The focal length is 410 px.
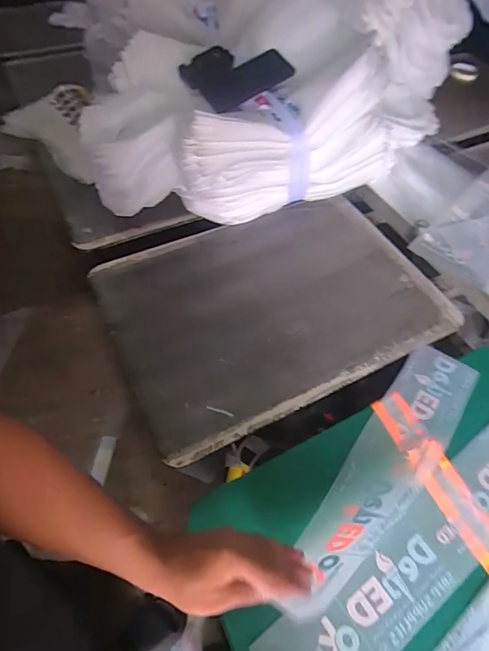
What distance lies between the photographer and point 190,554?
1.318ft

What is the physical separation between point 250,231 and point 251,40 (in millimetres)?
349

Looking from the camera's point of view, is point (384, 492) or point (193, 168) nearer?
point (384, 492)

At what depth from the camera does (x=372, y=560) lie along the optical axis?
0.49 m

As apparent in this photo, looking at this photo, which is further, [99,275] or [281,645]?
[99,275]

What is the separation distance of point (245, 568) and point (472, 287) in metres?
0.63

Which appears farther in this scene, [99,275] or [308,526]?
[99,275]

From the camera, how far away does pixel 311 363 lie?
0.66 m

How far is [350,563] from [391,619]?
0.352 feet

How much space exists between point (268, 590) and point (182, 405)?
0.28 m

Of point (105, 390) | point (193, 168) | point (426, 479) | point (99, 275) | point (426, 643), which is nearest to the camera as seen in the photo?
point (426, 643)

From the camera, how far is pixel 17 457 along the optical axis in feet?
1.17

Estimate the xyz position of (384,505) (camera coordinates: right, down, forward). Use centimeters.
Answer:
(17.2, 22.1, 50.2)

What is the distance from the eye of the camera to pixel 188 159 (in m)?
0.67

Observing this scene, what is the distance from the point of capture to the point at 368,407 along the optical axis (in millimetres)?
618

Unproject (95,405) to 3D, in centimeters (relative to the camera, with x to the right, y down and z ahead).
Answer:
(-55.7, 29.9, 158.2)

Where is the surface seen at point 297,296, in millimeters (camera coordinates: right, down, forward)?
(96, -53, 740)

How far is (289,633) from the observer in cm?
45.3

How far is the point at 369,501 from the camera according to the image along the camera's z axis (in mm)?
513

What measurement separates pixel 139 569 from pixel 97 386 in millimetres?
1373

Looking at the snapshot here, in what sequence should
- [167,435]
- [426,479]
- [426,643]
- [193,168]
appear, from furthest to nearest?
[193,168] > [167,435] > [426,479] > [426,643]

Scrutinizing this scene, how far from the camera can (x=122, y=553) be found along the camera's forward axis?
0.39 m

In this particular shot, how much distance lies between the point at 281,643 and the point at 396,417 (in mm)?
317
